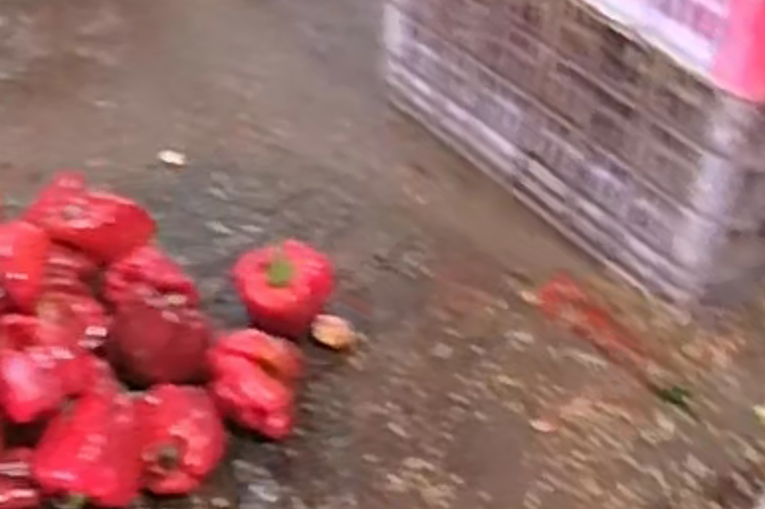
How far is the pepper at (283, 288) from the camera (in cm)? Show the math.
Edges: (233, 284), (335, 284)
True size: about 9.9 cm
Size in the image = 335 - 233 = 102 px
Focal length: about 1140 px
Depth = focal length * true size / size in the image = 1140 * 9.9 / 102 = 110.6 cm
